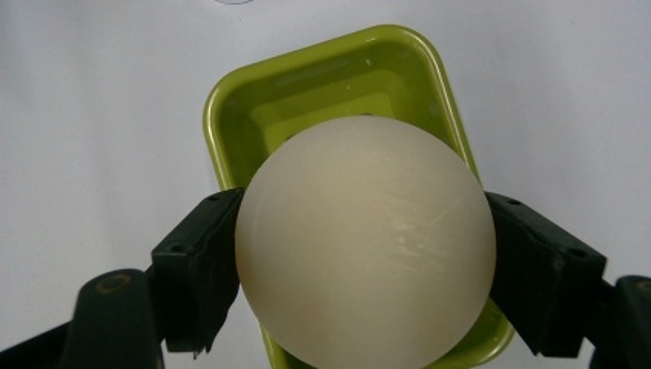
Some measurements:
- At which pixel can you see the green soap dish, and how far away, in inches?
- (323, 85), 5.6 inches
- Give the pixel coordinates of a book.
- I can't spot any book.
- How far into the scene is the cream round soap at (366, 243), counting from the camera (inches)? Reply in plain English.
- Roughly 2.9 inches from the viewpoint.
